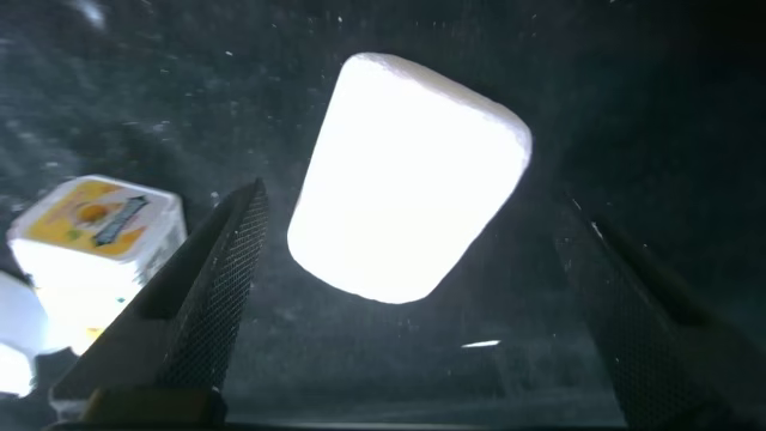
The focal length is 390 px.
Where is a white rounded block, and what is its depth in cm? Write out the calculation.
Pixel: (407, 180)
Endpoints: (313, 153), (494, 216)
Size in pixels = √((494 - 313)² + (216 - 153)²) = 192 px
Actual size ≈ 6.0 cm
Depth = focal length · actual size / size in pixels = 390 · 6.0 / 192 = 12.2 cm
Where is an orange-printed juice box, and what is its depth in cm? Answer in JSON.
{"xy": [97, 240], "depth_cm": 13.6}
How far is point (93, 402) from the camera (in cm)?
6.1
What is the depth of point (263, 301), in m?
0.20
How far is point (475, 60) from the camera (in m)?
0.11
